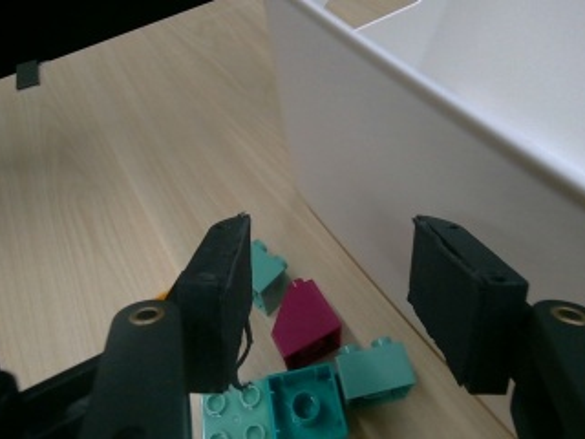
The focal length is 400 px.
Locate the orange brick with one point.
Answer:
(163, 295)

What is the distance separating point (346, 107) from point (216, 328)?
0.291 feet

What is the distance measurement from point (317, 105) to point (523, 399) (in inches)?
5.03

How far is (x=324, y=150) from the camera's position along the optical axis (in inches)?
7.25

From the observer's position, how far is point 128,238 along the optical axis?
266 mm

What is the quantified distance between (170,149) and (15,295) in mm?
144

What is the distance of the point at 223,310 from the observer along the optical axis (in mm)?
72

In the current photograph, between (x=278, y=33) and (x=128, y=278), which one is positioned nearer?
(x=278, y=33)

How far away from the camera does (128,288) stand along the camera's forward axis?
24.4cm

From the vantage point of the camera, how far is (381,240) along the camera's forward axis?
181 millimetres

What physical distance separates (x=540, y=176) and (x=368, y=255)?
0.128m

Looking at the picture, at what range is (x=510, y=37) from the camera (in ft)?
0.828

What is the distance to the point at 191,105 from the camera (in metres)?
0.342

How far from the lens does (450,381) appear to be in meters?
0.197

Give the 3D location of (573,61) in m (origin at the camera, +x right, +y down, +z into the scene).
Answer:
(0.168, -0.095, 0.233)

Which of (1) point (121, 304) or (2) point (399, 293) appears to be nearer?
(2) point (399, 293)

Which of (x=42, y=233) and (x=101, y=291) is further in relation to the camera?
(x=42, y=233)

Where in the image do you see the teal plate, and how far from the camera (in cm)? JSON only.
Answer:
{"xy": [276, 414], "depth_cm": 17.9}

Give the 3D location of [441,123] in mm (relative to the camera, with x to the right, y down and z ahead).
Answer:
(39, -25, 102)
